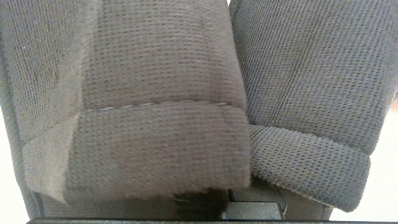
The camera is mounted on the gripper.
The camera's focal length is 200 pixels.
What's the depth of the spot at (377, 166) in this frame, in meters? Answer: 0.855
